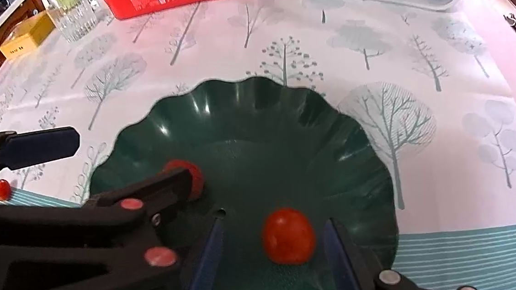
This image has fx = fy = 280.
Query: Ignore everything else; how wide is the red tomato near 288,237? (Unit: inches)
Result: 1.3 inches
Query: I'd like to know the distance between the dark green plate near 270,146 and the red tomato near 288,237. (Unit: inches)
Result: 3.3 inches
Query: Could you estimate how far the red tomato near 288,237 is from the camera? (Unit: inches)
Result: 6.4 inches
